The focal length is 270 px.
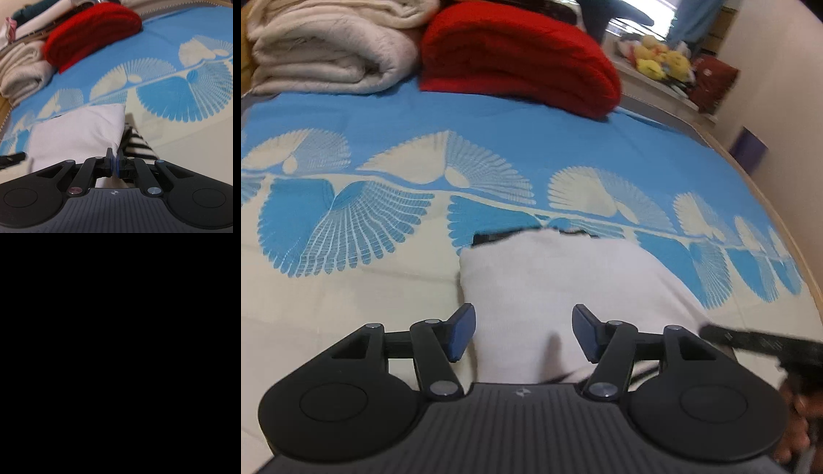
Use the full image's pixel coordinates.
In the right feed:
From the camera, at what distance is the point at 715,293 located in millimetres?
394

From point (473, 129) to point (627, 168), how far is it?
1.150 feet

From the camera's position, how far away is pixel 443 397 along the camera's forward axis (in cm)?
5.7

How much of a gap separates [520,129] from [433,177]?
0.261 m

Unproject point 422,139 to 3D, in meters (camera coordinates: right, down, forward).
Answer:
(-0.178, -0.177, 0.414)

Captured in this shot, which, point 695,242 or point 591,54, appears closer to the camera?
point 695,242

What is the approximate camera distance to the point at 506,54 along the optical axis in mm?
527

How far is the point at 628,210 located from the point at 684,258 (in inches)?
5.41

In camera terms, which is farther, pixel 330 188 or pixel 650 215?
pixel 650 215

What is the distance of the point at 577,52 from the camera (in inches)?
20.97

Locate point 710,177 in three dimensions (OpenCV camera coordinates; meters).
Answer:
(0.644, -0.234, 0.770)

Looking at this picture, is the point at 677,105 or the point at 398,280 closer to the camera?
the point at 398,280

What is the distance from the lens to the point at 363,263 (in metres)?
0.254

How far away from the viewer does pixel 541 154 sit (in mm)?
496

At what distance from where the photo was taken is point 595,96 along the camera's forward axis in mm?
653

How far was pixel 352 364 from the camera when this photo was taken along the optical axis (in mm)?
61

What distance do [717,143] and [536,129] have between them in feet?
3.931
